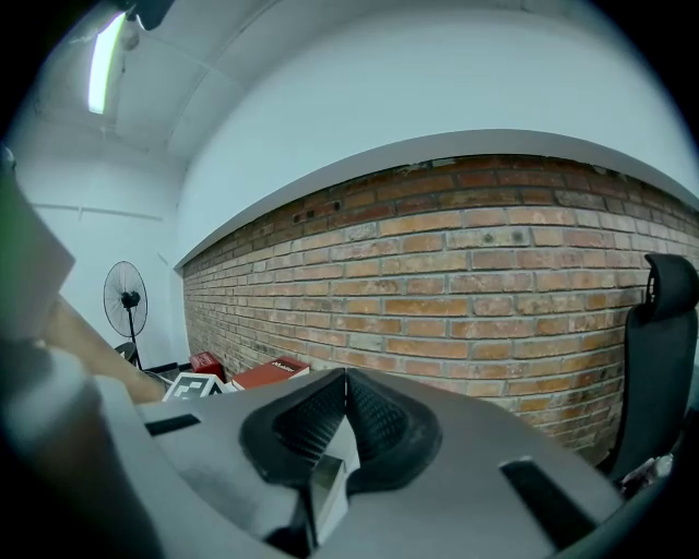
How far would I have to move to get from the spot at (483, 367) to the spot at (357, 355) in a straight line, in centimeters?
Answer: 36.6
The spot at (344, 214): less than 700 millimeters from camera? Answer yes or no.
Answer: Yes
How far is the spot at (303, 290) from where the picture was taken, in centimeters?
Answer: 60.4
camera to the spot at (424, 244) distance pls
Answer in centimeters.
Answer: 41.7
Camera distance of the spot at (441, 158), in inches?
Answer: 14.9
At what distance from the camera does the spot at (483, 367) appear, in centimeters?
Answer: 33.6
